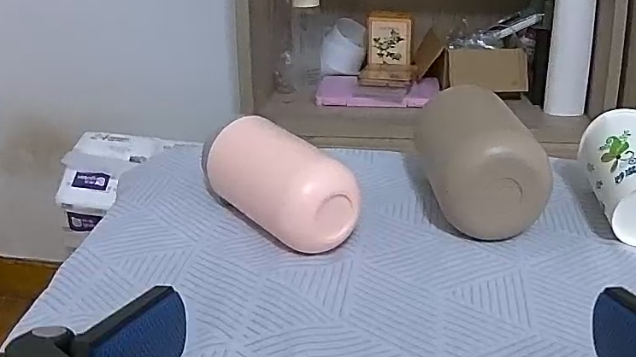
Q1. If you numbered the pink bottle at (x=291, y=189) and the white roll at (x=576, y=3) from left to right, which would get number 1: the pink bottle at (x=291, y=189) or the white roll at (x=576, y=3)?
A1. the pink bottle

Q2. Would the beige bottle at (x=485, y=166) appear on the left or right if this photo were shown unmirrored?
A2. right

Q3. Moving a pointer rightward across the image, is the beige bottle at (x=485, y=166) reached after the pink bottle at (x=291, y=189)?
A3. yes

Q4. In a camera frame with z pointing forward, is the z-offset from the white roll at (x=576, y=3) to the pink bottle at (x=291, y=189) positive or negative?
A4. negative

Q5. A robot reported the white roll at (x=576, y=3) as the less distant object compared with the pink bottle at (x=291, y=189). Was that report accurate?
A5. no

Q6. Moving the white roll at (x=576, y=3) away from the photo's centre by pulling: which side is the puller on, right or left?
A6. right

